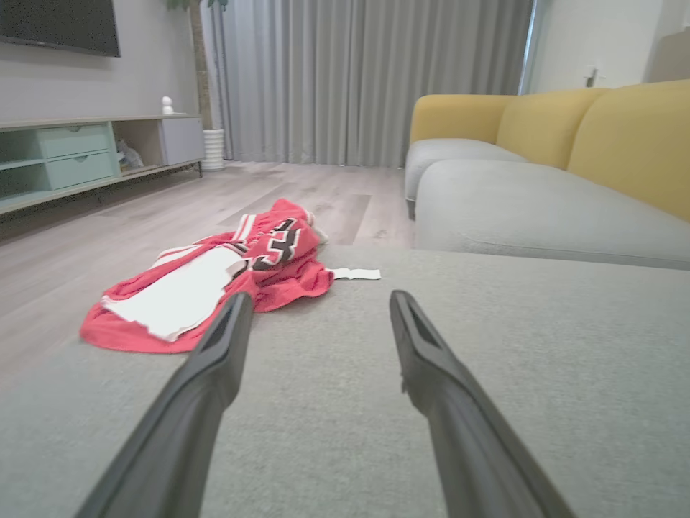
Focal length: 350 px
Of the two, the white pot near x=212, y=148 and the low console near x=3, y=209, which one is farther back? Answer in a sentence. Of the two, the white pot near x=212, y=148 and the low console near x=3, y=209, the farther is the white pot.
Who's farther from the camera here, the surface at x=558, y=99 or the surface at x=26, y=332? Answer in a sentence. Of the surface at x=558, y=99 and the surface at x=26, y=332, the one sitting further away is the surface at x=558, y=99.
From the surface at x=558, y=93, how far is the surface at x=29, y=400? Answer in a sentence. The real-world distance between the surface at x=558, y=93 and the surface at x=29, y=400 is approximately 2.3 metres.
